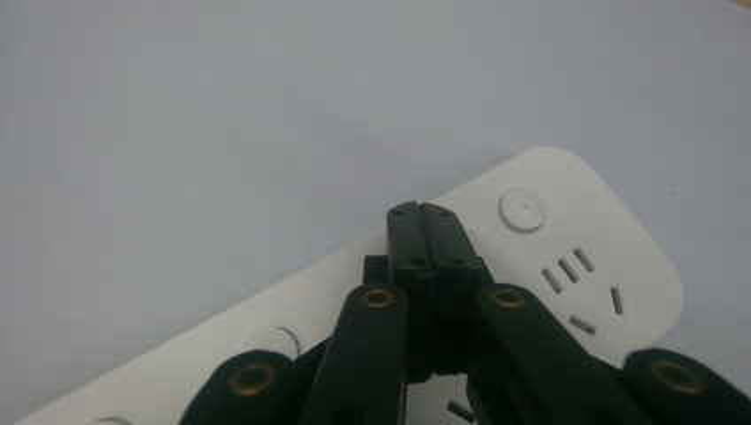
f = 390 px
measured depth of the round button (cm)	12
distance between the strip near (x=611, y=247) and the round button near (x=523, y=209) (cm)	3
